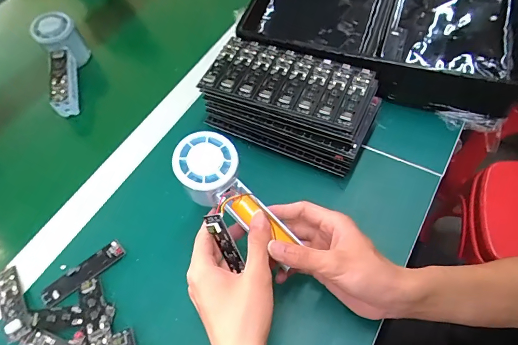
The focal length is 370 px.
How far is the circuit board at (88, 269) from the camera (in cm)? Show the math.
Endpoints: (41, 301), (122, 245)
Physical span: about 10.6 cm
Apparent span = sqrt((122 - 41)^2 + (301 - 245)^2) = 98 px
Distance = focal length * physical span / apparent span = 370 * 10.6 / 98 = 40.0 cm
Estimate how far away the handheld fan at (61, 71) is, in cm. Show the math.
Endpoints: (49, 12), (78, 115)
Physical span: about 15.6 cm
Apparent span = sqrt((78 - 49)^2 + (115 - 12)^2) = 107 px
Distance = focal length * physical span / apparent span = 370 * 15.6 / 107 = 53.9 cm
